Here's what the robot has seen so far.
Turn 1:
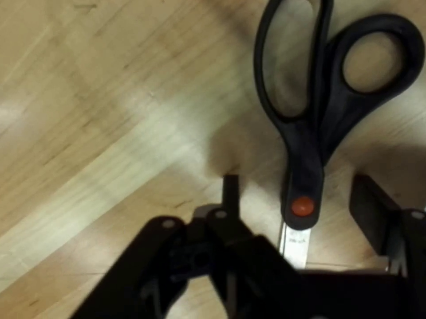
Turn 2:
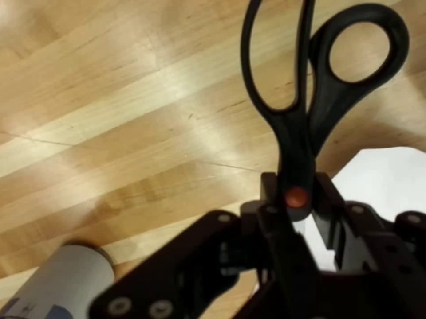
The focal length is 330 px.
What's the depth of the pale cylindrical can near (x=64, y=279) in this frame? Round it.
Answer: About 32 centimeters
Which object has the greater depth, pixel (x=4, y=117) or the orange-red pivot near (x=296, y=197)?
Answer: Pixel (x=4, y=117)
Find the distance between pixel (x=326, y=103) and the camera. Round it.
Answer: About 14 centimeters
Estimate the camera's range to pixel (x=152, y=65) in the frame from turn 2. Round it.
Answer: About 26 centimeters
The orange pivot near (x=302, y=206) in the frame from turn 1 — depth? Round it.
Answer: About 16 centimeters
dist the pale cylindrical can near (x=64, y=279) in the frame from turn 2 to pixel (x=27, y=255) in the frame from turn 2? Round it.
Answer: About 10 centimeters
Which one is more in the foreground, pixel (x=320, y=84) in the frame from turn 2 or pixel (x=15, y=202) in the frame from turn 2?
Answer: Pixel (x=320, y=84) in the frame from turn 2
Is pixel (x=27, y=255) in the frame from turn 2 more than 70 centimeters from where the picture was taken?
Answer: No
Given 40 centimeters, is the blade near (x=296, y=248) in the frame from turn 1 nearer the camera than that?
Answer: Yes
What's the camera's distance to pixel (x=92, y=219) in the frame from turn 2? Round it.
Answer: About 35 centimeters
